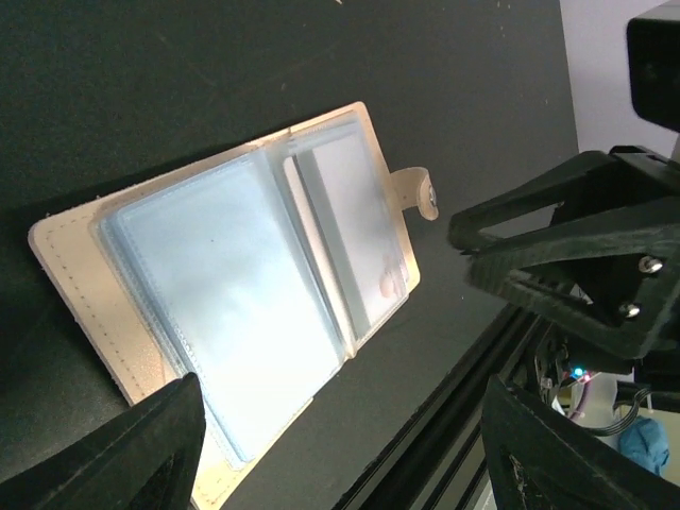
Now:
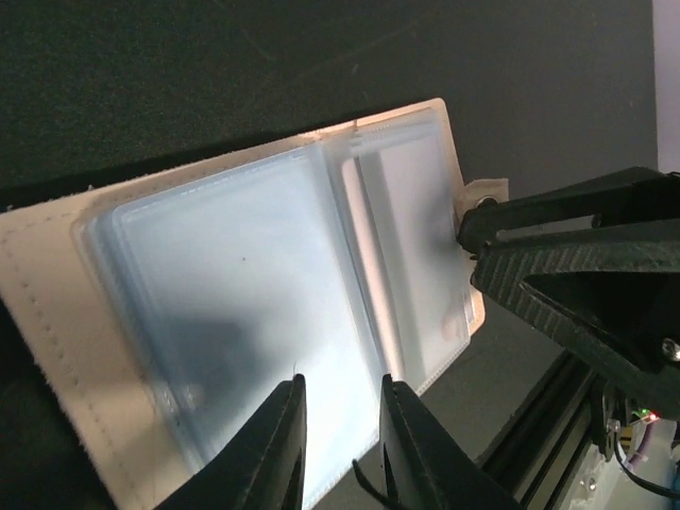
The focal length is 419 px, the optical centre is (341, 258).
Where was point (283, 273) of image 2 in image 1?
[244, 250]
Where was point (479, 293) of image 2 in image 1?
[411, 258]
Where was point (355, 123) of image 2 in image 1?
[289, 130]
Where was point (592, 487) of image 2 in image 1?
hidden
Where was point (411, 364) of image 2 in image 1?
[356, 314]
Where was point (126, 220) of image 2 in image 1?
[127, 218]
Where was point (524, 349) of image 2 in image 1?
[459, 304]
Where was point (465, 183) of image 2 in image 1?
[391, 171]
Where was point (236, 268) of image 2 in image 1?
[208, 248]
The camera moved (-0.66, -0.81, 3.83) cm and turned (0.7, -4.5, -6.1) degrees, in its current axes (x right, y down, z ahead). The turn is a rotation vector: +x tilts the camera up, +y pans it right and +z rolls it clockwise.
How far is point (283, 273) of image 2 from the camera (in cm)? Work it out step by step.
In image 1: (244, 250)
Lens distortion: small
Without the rotation = (244, 250) rotated by (-0.7, 4.5, 6.1) degrees = (279, 247)
Shift in y = 247 - 273 = -26 px
Pixels from centre = 247 - 258 = -11 px
Depth = (focal length * move down - pixels from centre * move ahead) / shift = (419 * (-0.81) - (-11) * 3.83) / (-26) = (-339.39 - (-42.13)) / (-26) = -297.26 / (-26) = 11.4 cm
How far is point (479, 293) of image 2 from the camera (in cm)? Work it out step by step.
In image 1: (411, 258)
Lens distortion: small
Without the rotation = (411, 258) rotated by (-0.7, 4.5, 6.1) degrees = (445, 272)
Shift in x = 445 - 479 = -34 px
Pixels from centre = 445 - 341 = 104 px
Depth = (focal length * move right - pixels from centre * move ahead) / shift = (419 * (-0.66) - 104 * 3.83) / (-34) = (-276.54 - 398.32) / (-34) = -674.86 / (-34) = 19.8 cm
